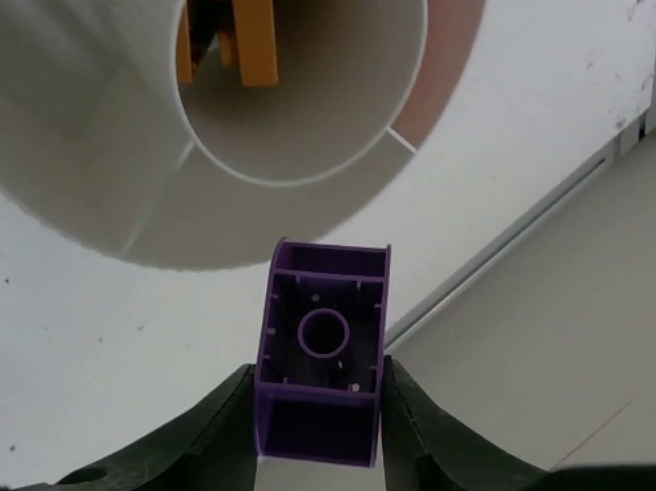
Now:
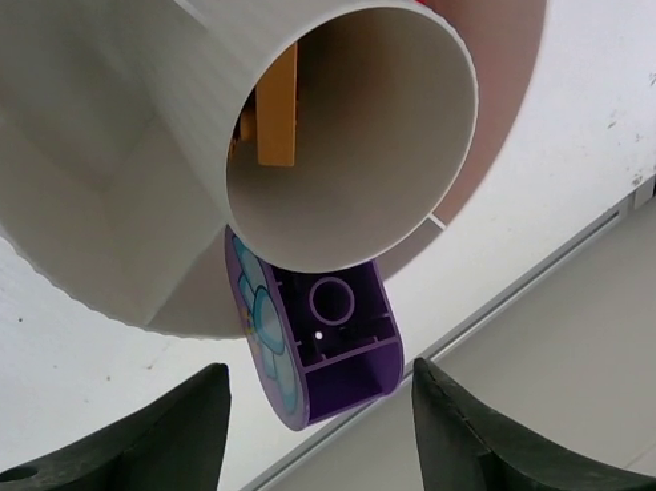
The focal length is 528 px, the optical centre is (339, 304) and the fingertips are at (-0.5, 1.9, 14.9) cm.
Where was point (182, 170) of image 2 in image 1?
[145, 92]
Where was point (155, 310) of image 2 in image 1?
[133, 237]
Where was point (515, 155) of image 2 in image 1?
[487, 93]
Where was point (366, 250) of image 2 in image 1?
[331, 161]
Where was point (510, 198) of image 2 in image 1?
[489, 143]
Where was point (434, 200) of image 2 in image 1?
[391, 111]
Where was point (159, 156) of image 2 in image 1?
[125, 87]
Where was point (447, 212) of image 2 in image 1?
[413, 133]
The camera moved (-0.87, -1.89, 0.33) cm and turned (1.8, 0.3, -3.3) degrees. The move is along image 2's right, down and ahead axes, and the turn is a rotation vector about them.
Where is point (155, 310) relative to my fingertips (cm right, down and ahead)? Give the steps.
Match in image 1: (133, 237)
Lens distortion: small
Without the rotation = (133, 237) rotated by (-1.8, -0.3, 3.3) degrees = (134, 242)
Shift in y = 242 - 310 = -68 px
Pixels from centre = 242 - 304 = -62 px
Depth = (focal length * move down - pixels from centre * move ahead) / shift = (528 * (-1.89) - (-62) * 0.33) / (-68) = (-997.92 - (-20.46)) / (-68) = -977.46 / (-68) = 14.4 cm
Right of the camera = (x - centre x) * depth / focal length = (155 - 339) * 14.4 / 528 = -5.0 cm
Down from the camera = (y - centre y) * depth / focal length = (310 - 304) * 14.4 / 528 = 0.2 cm
Offset = (right, down, depth) - fingertips = (-5.0, 0.2, 14.4) - (-0.5, 1.9, 14.9) = (-4.5, -1.7, -0.5) cm
Is that point where the fingertips would close? maybe
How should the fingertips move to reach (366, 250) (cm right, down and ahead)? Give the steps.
Match in image 1: (331, 161)
Lens distortion: small
Without the rotation = (331, 161) rotated by (-1.8, -0.3, 3.3) degrees = (336, 178)
Shift in y = 178 - 250 = -72 px
Pixels from centre = 178 - 304 = -126 px
Depth = (focal length * move down - pixels from centre * move ahead) / shift = (528 * (-1.89) - (-126) * 0.33) / (-72) = (-997.92 - (-41.58)) / (-72) = -956.34 / (-72) = 13.3 cm
Right of the camera = (x - centre x) * depth / focal length = (366 - 339) * 13.3 / 528 = 0.7 cm
Down from the camera = (y - centre y) * depth / focal length = (250 - 304) * 13.3 / 528 = -1.4 cm
Offset = (right, down, depth) - fingertips = (0.7, -1.4, 13.3) - (-0.5, 1.9, 14.9) = (1.2, -3.3, -1.6) cm
Is that point where the fingertips would close? no
